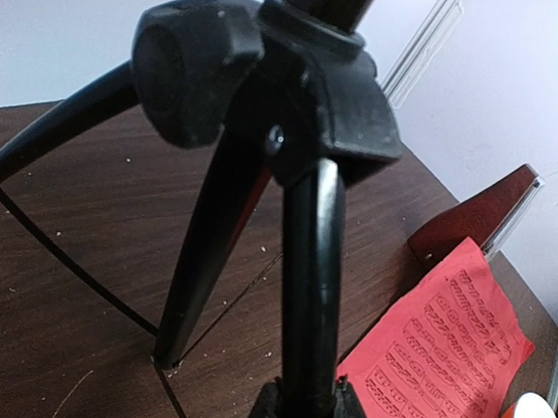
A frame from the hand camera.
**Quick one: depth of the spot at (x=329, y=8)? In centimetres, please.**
Depth: 6.6 centimetres.

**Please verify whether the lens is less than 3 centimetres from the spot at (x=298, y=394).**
nope

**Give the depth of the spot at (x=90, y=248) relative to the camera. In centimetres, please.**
Estimated at 26.1 centimetres.

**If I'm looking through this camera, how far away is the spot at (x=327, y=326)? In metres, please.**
About 0.066 metres from the camera.

